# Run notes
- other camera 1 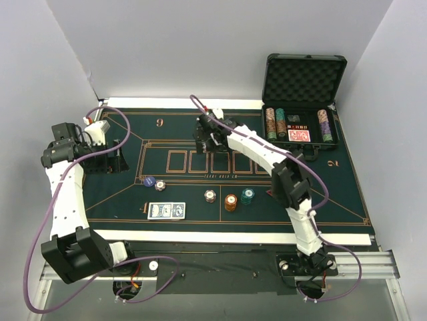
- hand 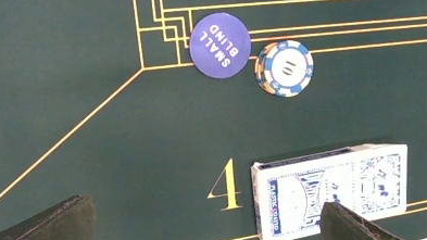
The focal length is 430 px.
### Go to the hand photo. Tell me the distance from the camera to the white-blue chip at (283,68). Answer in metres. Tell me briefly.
0.325 meters or so.

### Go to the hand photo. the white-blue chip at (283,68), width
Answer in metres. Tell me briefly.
0.039 meters

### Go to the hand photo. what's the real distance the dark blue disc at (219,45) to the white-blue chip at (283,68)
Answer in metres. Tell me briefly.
That's roughly 0.051 meters.

